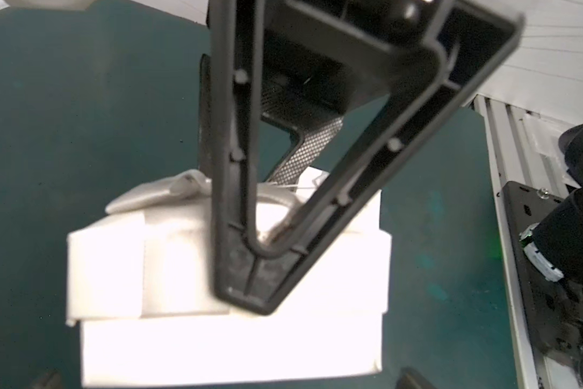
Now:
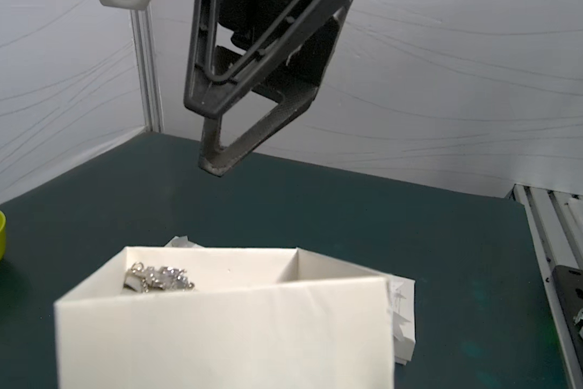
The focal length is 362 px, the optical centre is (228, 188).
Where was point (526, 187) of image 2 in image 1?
[487, 98]
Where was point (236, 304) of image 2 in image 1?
moved
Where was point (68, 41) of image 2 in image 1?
out of view
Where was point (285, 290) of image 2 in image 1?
moved
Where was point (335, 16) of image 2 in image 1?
moved
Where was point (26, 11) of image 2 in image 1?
out of view
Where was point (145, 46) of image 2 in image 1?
out of view
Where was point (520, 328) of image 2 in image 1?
[470, 241]
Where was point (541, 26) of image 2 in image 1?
out of view
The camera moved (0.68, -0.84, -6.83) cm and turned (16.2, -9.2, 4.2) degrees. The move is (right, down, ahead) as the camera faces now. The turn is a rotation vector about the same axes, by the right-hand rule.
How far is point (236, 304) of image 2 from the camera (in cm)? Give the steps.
Match in image 1: it moved, so can't triangulate
Depth ≈ 6.7 cm
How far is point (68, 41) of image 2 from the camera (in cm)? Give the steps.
Match in image 1: out of view, so can't triangulate
Depth ≈ 66.0 cm
